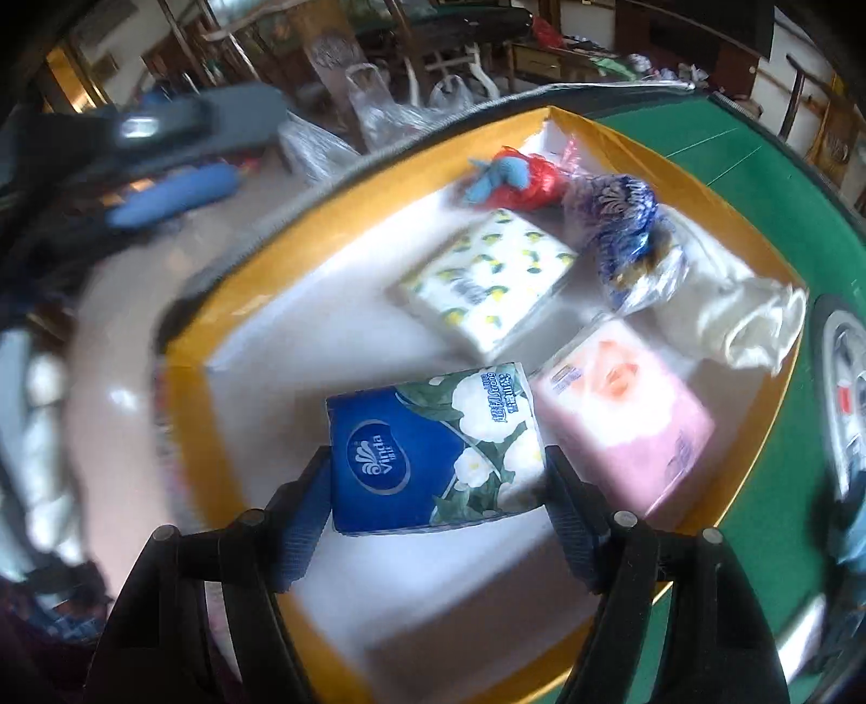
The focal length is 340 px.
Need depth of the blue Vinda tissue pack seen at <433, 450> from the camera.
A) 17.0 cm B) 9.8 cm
B) 9.8 cm
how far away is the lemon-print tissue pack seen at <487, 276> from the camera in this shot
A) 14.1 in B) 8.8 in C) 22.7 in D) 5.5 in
D) 5.5 in
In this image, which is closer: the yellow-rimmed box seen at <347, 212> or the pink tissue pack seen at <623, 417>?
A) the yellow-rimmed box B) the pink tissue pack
B) the pink tissue pack
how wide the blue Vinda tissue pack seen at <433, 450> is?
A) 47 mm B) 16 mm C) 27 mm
A) 47 mm
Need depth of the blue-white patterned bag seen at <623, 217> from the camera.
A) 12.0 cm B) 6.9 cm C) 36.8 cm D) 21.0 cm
A) 12.0 cm
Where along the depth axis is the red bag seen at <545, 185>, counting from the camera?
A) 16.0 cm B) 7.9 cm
A) 16.0 cm
